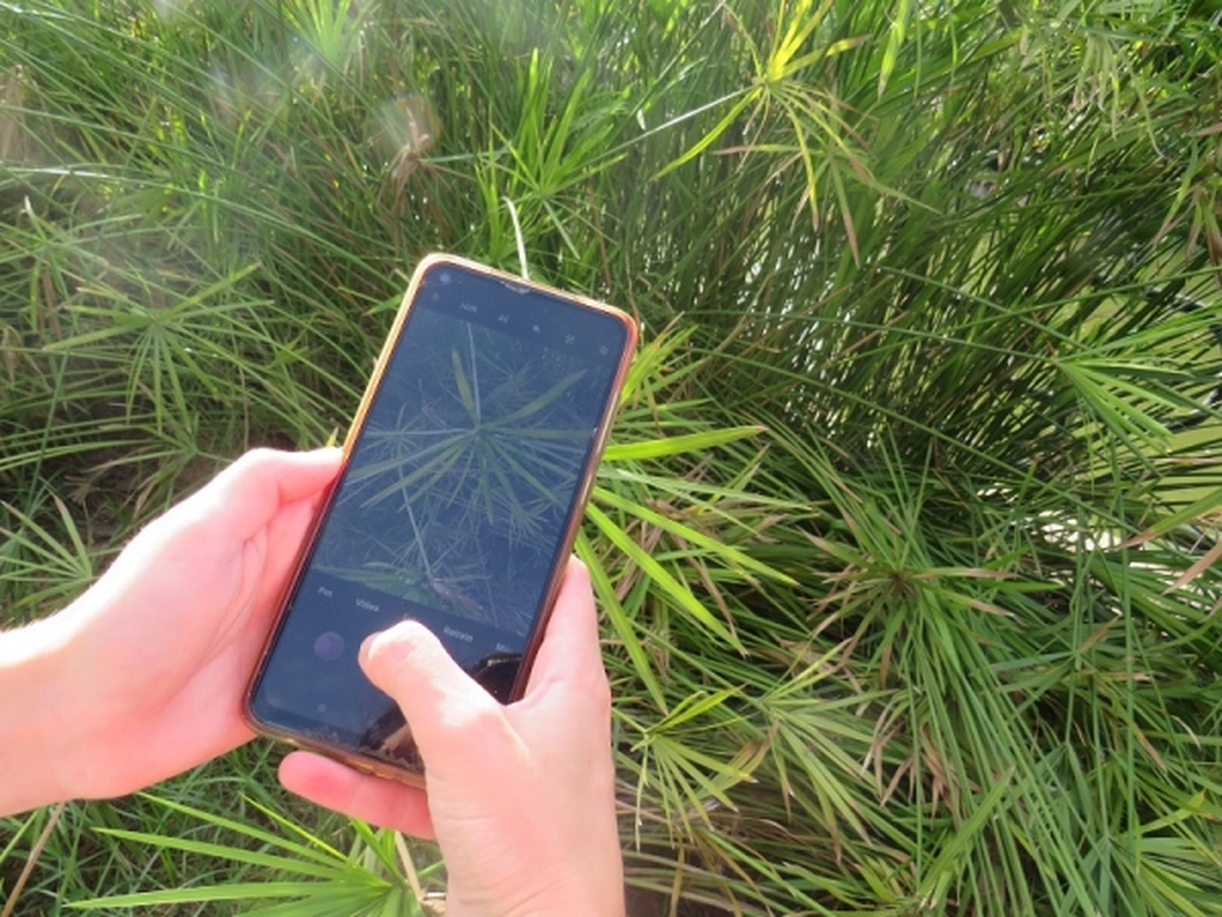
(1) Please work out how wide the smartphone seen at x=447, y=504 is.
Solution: 7.6 cm
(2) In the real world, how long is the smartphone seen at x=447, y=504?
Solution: 16.0 cm
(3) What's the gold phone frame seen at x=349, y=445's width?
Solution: 7.2 cm
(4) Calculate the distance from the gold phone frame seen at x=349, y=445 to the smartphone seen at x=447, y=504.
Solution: 3.6 cm
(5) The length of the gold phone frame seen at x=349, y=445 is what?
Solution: 15.3 cm
